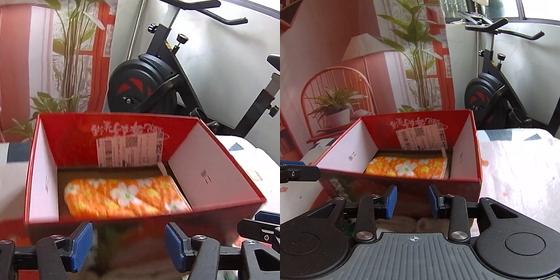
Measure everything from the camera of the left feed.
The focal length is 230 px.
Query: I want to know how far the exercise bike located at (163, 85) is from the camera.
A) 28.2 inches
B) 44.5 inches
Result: B) 44.5 inches
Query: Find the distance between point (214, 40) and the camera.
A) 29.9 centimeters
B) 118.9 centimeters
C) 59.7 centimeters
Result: B) 118.9 centimeters
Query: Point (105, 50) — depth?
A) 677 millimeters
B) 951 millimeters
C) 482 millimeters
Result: B) 951 millimeters
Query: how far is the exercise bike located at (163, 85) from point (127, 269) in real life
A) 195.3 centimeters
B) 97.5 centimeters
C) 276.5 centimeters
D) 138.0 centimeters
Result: B) 97.5 centimeters
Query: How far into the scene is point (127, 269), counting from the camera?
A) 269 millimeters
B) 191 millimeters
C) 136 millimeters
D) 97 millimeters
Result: A) 269 millimeters
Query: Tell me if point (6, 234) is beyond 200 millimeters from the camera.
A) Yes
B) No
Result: A) Yes
